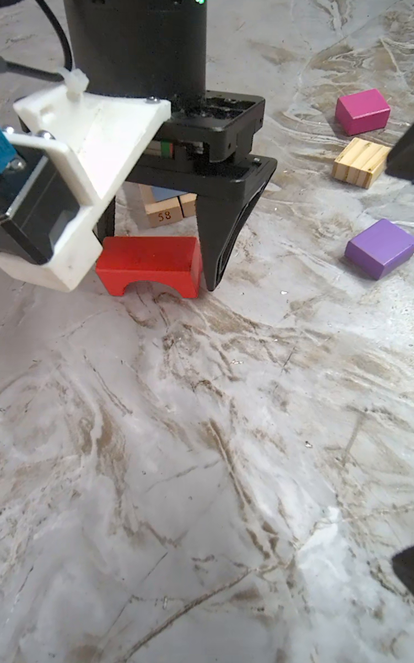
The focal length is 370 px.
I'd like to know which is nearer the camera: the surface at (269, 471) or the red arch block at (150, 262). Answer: The surface at (269, 471), I think.
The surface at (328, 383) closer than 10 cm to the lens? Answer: no
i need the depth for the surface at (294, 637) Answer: Maybe 16.8 cm.
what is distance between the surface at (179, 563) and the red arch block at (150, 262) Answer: The distance is about 17.8 cm.
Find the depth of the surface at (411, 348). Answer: Estimated at 23.1 cm.
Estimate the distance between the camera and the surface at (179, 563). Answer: The depth is 18.8 cm.
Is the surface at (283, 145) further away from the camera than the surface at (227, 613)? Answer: yes
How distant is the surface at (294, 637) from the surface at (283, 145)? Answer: It's about 34.1 cm.
